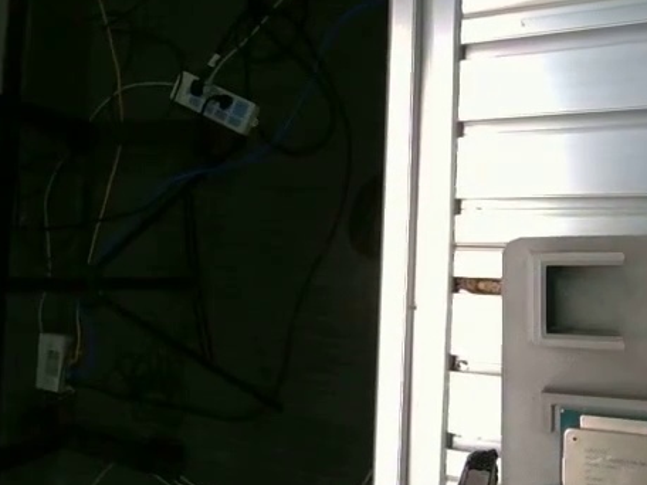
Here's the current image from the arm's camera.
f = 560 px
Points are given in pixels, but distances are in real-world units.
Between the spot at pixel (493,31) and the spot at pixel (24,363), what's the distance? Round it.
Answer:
56 inches
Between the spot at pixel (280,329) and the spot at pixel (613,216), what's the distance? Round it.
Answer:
36 inches
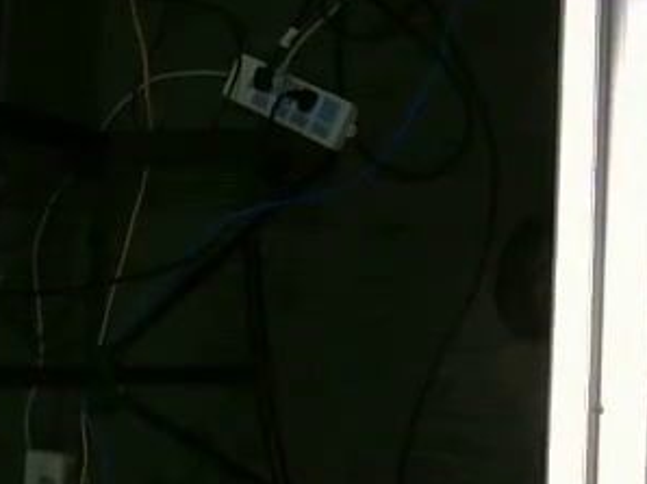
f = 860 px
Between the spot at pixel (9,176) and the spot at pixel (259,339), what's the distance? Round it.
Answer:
22 inches
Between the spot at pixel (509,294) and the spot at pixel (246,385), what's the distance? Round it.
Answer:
16 inches
